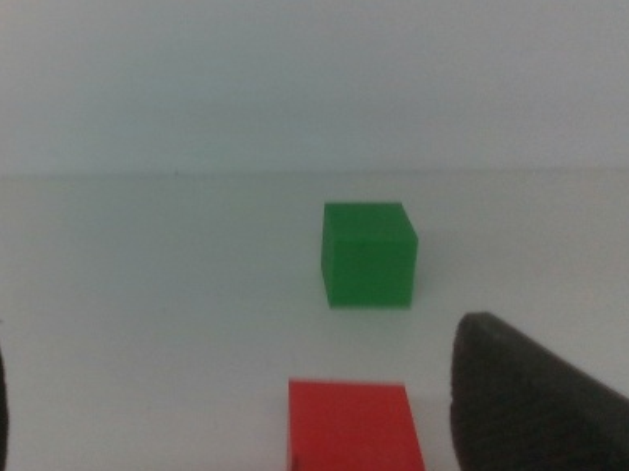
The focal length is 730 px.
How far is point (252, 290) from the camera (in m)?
0.48
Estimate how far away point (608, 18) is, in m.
0.59
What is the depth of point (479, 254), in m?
0.51
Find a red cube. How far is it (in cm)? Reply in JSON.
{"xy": [354, 434], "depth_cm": 29.2}
